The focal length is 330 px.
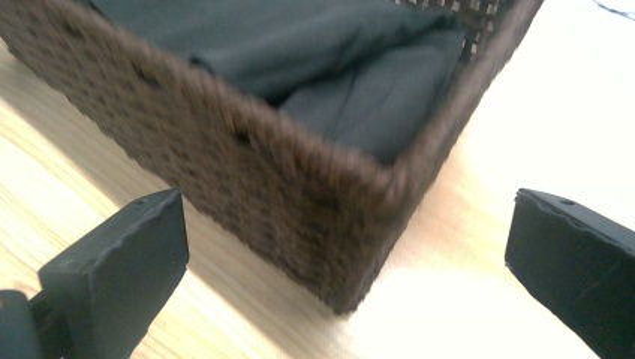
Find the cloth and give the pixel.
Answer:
(300, 60)

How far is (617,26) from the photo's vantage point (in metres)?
0.345

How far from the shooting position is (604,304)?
0.064 metres

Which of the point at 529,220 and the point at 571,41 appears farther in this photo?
the point at 571,41

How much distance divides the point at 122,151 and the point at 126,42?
14.9cm

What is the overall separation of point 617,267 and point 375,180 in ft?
0.166

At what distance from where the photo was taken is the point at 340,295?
6.17 inches

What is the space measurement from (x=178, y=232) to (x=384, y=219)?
5.4 cm

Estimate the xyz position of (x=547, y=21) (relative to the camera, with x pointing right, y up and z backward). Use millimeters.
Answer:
(251, 173, -350)

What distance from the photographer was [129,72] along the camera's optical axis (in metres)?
0.134

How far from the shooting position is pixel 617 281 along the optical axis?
0.061 meters

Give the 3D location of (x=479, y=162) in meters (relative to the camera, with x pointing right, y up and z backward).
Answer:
(0.123, 0.014, -0.244)

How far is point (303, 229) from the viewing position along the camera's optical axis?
13.1 centimetres

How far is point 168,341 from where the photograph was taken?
0.175 metres

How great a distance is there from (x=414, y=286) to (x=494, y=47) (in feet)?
0.441

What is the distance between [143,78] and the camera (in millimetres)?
130

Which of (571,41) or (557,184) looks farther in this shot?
(571,41)

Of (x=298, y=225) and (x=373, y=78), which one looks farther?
(x=373, y=78)
